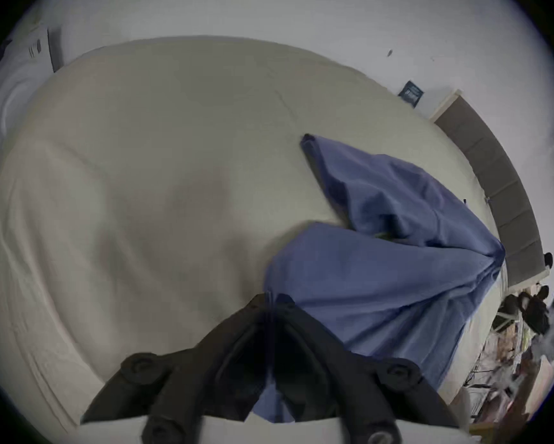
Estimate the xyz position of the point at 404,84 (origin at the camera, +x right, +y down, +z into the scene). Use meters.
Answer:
(0.722, -0.769, 0.652)

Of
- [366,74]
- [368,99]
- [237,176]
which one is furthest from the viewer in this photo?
[366,74]

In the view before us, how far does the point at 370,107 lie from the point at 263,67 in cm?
27.1

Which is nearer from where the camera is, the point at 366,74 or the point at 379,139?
the point at 379,139

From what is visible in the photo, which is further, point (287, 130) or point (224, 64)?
point (224, 64)

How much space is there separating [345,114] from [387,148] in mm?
100

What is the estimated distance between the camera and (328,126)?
23.4cm

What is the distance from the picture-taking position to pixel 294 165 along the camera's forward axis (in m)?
0.179

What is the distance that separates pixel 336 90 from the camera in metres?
0.330

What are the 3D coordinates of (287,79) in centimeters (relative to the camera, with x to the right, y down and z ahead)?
(2.0, -27.3, 27.7)

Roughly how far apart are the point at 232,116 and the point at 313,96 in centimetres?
17.6

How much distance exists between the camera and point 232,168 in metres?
0.155

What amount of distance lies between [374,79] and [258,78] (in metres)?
0.831

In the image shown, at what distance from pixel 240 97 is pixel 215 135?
9.1cm

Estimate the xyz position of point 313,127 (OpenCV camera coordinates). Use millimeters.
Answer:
(49, -126, 220)

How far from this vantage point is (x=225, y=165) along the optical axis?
0.154 meters

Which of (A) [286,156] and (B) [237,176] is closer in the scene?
(B) [237,176]

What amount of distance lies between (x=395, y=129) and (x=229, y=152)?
42.4cm

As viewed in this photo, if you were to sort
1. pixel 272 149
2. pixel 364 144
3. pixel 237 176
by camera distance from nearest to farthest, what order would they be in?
pixel 237 176
pixel 272 149
pixel 364 144

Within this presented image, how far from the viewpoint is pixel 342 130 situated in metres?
0.244

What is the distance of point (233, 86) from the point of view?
21.4cm

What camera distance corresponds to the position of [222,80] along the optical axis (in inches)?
8.49

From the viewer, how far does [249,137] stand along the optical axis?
17.5 centimetres
